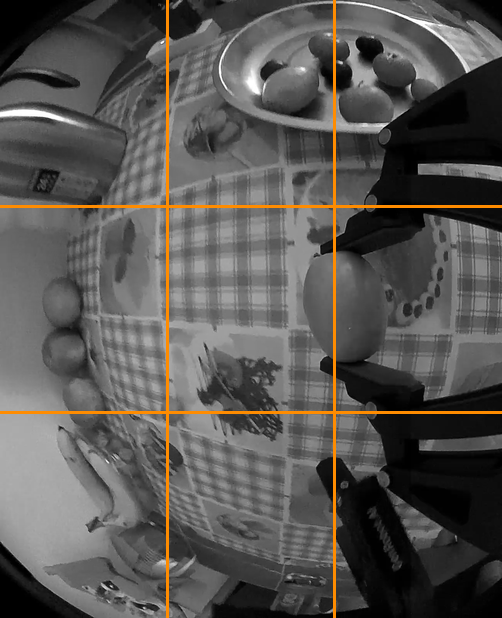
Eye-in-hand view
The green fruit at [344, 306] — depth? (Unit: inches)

3.7

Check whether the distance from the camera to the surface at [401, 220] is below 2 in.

no

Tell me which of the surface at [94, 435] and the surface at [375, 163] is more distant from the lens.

surface at [94, 435]

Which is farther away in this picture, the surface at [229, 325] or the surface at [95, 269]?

surface at [95, 269]

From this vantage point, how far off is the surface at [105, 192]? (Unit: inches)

9.3

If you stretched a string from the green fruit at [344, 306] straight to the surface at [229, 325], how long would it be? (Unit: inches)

4.5

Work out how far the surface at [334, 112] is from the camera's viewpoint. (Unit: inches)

5.3

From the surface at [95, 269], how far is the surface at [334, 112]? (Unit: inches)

12.7

